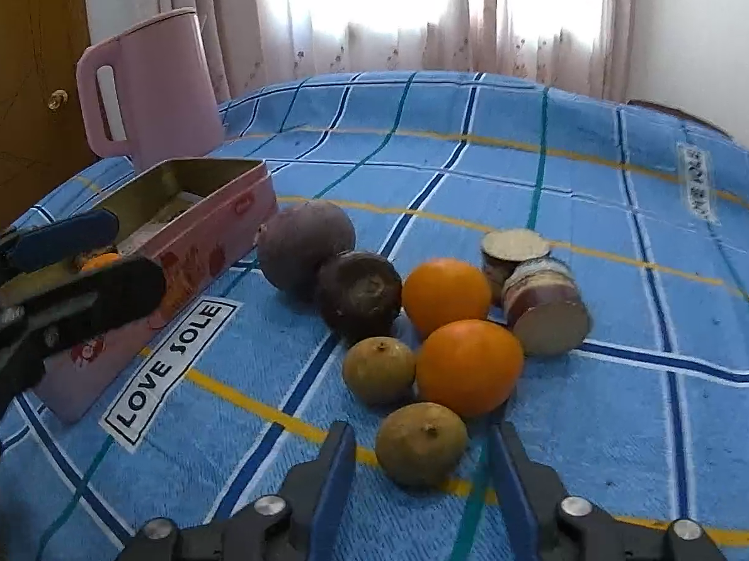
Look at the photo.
the greenish-brown fruit at (423, 442) grip opening = 2.7 cm
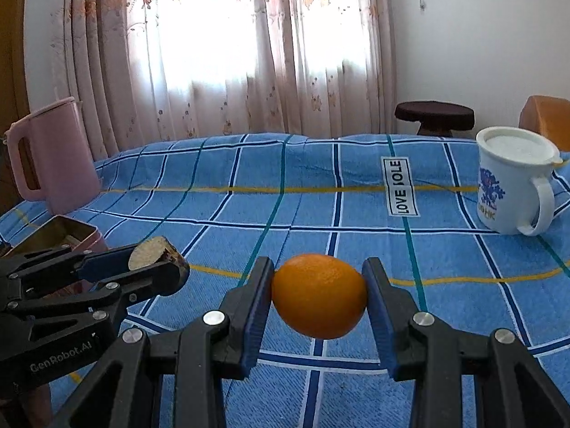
the orange at (320, 296) grip opening = 3.7 cm
